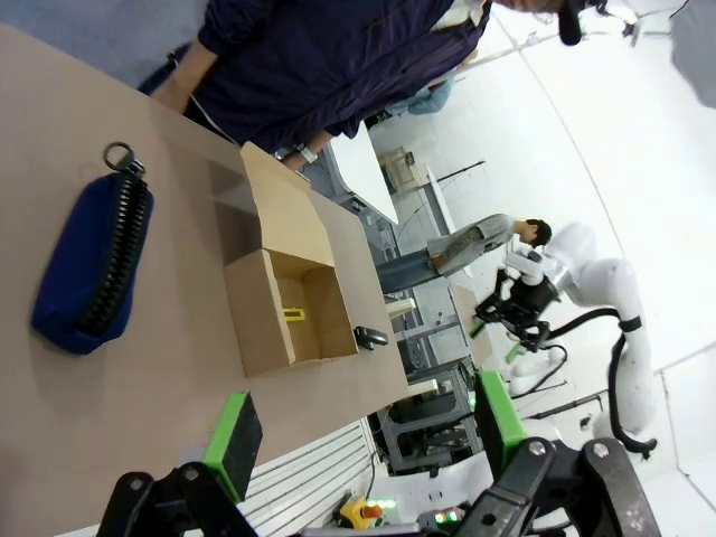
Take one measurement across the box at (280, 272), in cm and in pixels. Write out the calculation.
True size ≈ 40.9 cm
Edges: (252, 145), (301, 364)
Apparent size = √((301 − 252)² + (364 − 145)²) = 224 px
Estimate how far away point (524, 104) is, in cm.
393.5
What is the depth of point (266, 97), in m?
0.74
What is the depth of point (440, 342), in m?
3.58
